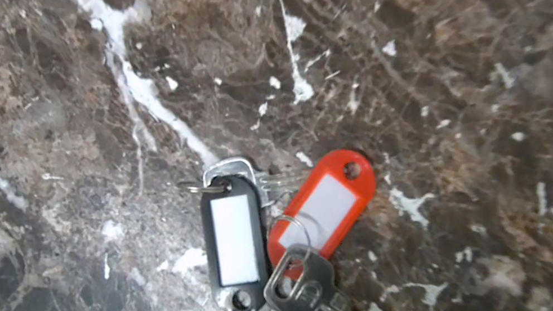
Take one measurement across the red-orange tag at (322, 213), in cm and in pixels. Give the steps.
True span ≈ 2.2 cm
Opposite edges: (296, 195), (348, 231)
Span in pixels = √((348 − 296)² + (231 − 195)²) = 63 px
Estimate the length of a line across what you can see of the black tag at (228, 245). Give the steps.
True span ≈ 2.2 cm
Opposite edges: (206, 249), (265, 241)
Span in pixels = √((265 − 206)² + (249 − 241)²) = 60 px
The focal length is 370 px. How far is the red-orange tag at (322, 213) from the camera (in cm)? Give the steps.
Distance from the camera = focal length × true span ÷ span in pixels = 370 × 2.2 ÷ 63 = 12.9 cm
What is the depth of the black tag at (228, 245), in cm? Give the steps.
Distance from the camera = focal length × true span ÷ span in pixels = 370 × 2.2 ÷ 60 = 13.6 cm
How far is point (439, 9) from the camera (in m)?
0.134
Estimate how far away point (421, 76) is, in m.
0.134
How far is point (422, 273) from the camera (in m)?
0.130
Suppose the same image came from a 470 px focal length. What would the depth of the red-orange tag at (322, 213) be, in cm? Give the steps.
Distance from the camera = focal length × true span ÷ span in pixels = 470 × 2.2 ÷ 63 = 16.4 cm
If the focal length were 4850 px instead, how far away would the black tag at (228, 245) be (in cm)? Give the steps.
Distance from the camera = focal length × true span ÷ span in pixels = 4850 × 2.2 ÷ 60 = 177.8 cm
